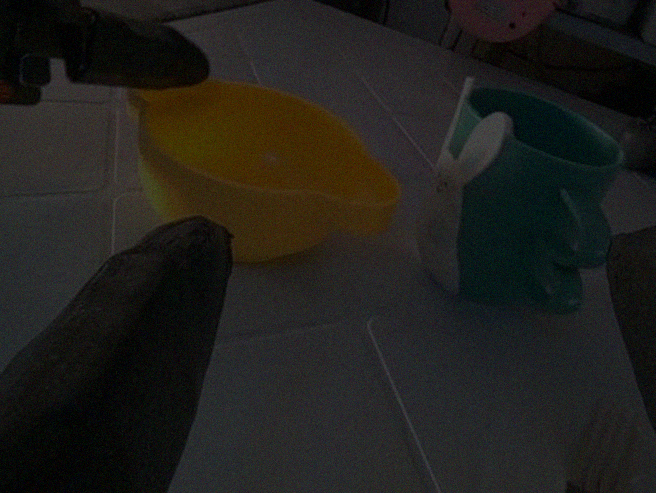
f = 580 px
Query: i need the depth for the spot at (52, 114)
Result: 35.5 centimeters.
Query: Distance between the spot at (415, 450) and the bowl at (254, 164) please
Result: 17.5 centimeters.
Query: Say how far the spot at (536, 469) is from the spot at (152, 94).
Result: 23.3 centimeters.
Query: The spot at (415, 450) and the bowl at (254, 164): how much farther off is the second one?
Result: 10.2 centimeters.
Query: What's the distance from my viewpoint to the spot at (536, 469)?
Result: 22.6 centimeters.
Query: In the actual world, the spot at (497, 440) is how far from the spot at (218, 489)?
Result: 11.0 centimeters.
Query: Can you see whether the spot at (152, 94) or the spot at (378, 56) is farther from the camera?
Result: The spot at (378, 56).
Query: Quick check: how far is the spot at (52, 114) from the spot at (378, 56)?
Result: 37.3 centimeters.
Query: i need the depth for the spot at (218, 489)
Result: 19.2 centimeters.
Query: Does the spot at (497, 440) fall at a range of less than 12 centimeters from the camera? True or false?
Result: False.
